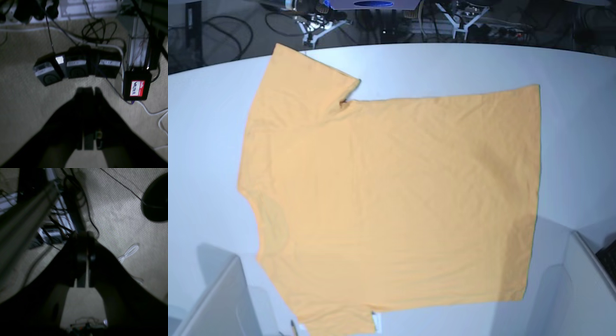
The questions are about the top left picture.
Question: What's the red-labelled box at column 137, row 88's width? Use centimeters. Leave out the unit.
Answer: 10.2

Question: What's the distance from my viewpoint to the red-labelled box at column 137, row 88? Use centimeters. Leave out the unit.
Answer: 59.0

